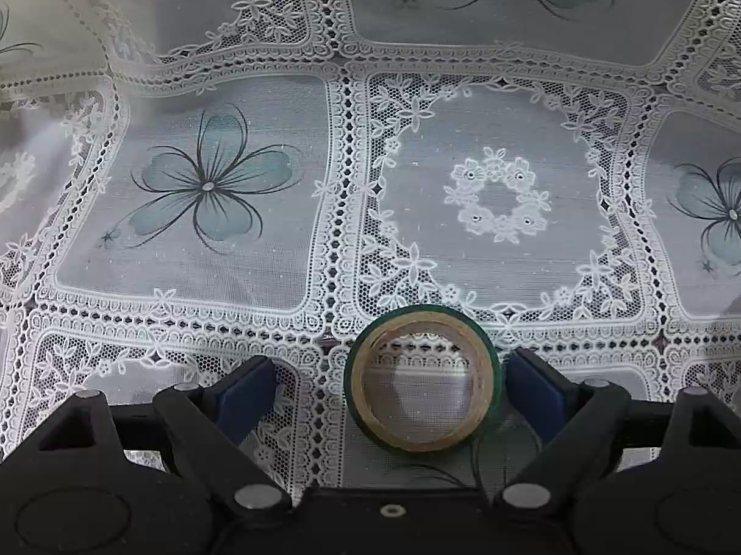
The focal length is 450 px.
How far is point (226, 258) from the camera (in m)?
0.16
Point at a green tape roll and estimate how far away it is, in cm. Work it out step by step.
Position in the image: (432, 320)
Endpoints: (348, 404), (496, 355)
Apparent size = √((496 − 348)² + (404 − 355)²) = 156 px
True size ≈ 5.0 cm
Distance from the camera = focal length × true size / apparent size = 450 × 5.0 / 156 = 14.4 cm
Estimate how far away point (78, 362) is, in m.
0.14
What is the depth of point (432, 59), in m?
0.16
